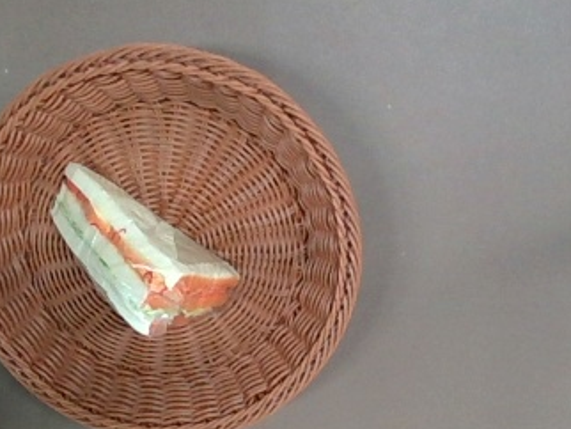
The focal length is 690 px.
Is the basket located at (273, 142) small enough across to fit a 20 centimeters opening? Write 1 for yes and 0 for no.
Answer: 0
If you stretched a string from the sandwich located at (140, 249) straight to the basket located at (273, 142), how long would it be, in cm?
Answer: 13.1 centimeters
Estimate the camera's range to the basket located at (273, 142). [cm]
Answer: 49.8 centimeters
